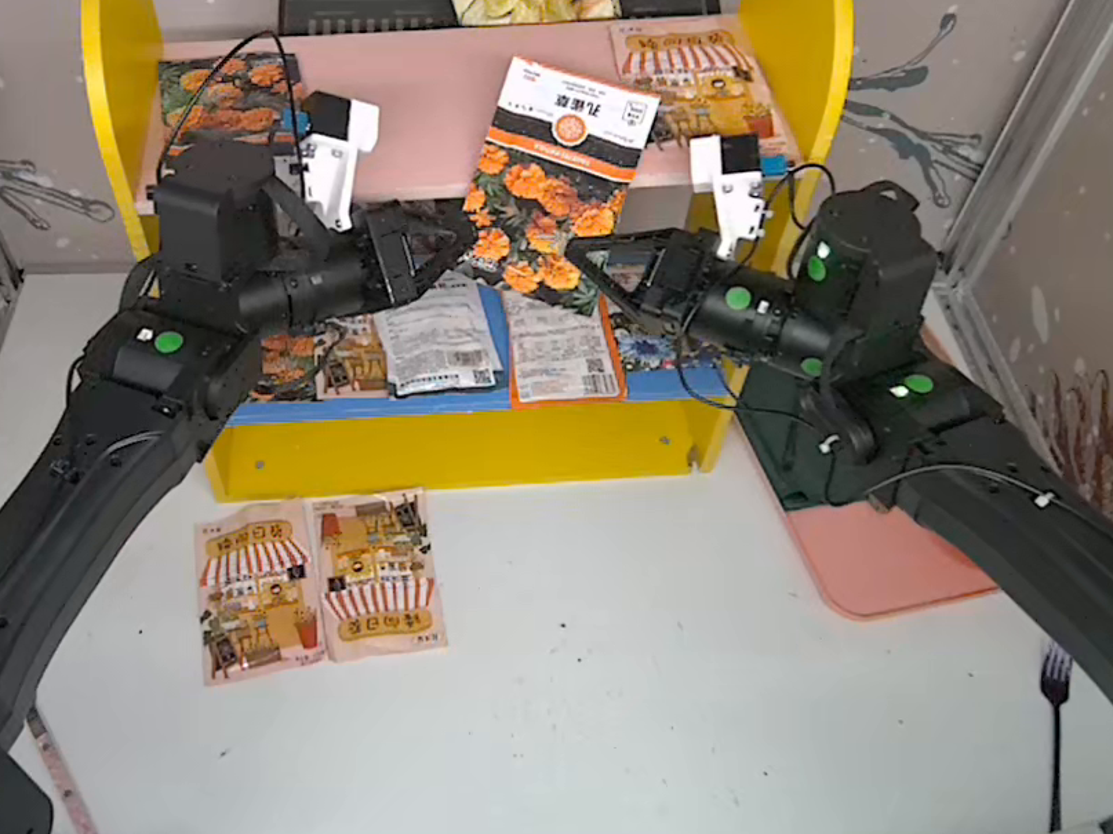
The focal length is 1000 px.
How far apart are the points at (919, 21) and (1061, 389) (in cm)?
42.9
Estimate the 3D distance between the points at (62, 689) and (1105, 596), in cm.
79.6
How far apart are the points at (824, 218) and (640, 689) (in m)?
0.494
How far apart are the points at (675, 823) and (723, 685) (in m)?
0.127
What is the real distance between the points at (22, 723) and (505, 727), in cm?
51.2
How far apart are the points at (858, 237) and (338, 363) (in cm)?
50.6
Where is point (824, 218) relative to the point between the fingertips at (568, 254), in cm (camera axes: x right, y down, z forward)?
13.0, -0.9, -13.0
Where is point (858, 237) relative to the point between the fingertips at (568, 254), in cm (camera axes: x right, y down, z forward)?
14.5, 0.4, -14.3
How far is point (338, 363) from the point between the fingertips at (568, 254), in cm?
30.8
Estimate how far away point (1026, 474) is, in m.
0.531
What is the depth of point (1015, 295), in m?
1.181
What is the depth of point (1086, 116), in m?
1.049
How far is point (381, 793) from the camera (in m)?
0.825
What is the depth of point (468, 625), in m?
0.935
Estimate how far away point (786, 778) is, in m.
0.850
